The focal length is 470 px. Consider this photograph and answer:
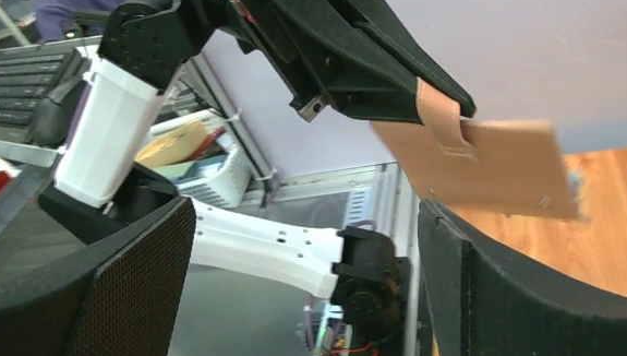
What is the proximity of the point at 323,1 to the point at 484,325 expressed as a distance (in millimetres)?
182

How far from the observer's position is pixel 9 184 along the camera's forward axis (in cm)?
319.0

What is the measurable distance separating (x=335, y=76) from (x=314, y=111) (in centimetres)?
3.1

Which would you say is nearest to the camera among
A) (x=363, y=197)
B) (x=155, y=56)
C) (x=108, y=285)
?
(x=108, y=285)

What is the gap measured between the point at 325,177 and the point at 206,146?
26.5 cm

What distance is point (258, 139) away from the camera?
0.849 meters

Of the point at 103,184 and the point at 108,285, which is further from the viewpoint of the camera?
the point at 103,184

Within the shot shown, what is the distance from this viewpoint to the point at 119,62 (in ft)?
1.160

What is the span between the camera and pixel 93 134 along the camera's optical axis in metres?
0.412

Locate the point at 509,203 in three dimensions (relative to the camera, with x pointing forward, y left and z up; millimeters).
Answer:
(265, -112, -14)

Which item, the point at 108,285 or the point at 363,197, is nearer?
the point at 108,285

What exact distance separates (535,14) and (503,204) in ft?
1.416

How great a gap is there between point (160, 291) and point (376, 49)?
16.1 centimetres

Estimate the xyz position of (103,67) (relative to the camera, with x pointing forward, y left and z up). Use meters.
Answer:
(0.360, 0.162, 0.086)

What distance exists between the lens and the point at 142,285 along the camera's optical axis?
10.8 centimetres

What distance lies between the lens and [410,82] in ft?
0.760

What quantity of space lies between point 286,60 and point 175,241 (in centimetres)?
15.1

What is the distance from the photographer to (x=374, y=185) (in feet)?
2.620

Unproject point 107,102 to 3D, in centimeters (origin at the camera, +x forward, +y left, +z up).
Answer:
(38.3, 16.8, 6.2)

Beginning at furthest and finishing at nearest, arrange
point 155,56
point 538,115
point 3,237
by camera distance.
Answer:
point 3,237, point 538,115, point 155,56

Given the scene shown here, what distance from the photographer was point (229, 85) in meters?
0.782

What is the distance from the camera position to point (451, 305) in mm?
110
